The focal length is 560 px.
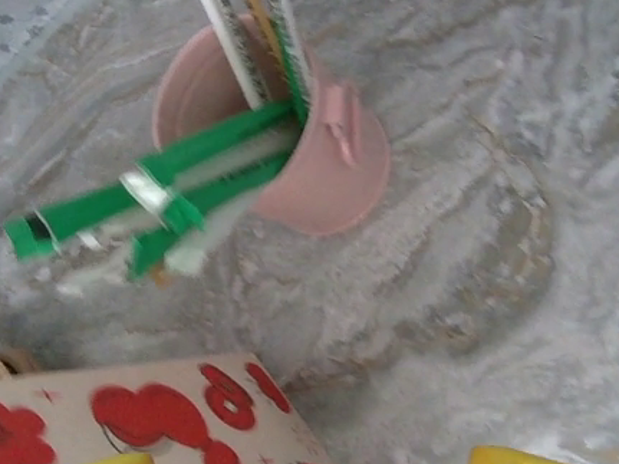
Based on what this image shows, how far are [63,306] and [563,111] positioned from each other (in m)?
0.40

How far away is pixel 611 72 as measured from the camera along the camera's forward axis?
313mm

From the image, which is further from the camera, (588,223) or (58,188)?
(58,188)

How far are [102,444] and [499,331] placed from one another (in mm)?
217

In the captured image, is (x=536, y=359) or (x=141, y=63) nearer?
(x=536, y=359)

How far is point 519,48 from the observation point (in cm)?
33.6

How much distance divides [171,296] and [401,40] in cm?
24.0

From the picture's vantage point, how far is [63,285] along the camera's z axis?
0.46 m

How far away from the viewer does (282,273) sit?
0.38 meters

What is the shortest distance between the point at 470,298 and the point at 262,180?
0.505 feet

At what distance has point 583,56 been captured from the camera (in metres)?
0.32

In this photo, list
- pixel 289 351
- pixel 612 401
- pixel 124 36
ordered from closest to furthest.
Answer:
pixel 612 401, pixel 289 351, pixel 124 36

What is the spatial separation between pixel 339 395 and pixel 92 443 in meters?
0.17

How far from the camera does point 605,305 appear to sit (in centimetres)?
29.6

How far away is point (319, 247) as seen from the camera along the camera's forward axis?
0.37 metres

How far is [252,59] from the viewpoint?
29.3 centimetres

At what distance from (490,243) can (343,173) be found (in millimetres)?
98

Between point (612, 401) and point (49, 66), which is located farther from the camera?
point (49, 66)

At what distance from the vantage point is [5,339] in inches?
19.05

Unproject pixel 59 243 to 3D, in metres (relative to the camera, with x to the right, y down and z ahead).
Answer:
(-0.077, 0.004, 0.172)

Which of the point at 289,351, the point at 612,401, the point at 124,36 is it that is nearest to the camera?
the point at 612,401

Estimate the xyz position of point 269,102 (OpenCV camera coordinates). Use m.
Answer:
(-0.020, -0.064, 0.284)

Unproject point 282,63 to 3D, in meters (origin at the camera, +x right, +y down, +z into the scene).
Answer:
(-0.013, -0.082, 0.281)
